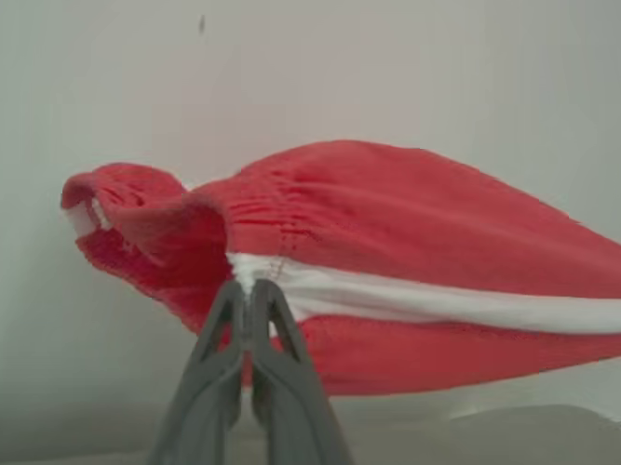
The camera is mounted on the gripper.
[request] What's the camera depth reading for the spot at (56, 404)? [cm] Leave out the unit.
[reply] 34.2
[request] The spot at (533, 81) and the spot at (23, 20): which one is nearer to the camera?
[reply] spot at (23, 20)
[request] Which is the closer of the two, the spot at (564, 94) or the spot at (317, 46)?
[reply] spot at (317, 46)
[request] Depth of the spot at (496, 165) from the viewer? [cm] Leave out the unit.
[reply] 41.9
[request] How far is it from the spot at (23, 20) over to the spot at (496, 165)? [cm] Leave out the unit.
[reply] 36.8
